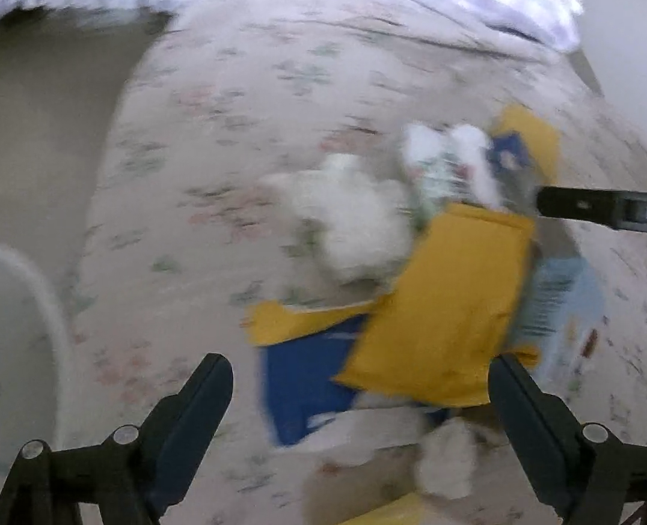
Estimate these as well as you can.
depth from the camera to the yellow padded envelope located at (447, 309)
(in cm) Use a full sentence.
In this image, the depth of the yellow padded envelope located at (447, 309) is roughly 16.0 cm.
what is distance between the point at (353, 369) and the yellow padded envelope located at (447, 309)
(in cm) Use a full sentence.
From the point at (353, 369) to the yellow padded envelope located at (447, 309) it is 5.2 cm.
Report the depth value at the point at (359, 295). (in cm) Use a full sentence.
In camera coordinates, the point at (359, 295) has a depth of 21.4 cm.
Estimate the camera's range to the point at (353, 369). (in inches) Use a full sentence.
The camera sees the point at (353, 369) at a depth of 6.6 in.
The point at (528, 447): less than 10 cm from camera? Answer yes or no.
Yes
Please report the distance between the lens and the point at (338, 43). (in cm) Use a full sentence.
The camera is separated from the point at (338, 43) by 30.6 cm.
